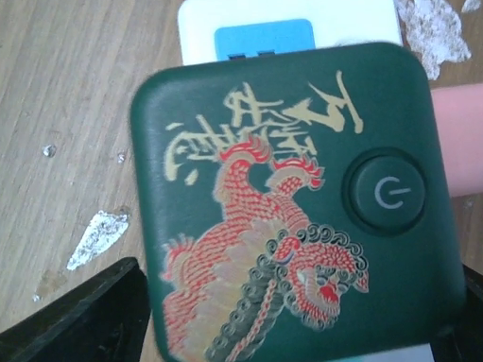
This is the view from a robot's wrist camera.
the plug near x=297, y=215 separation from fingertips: 1.5 in
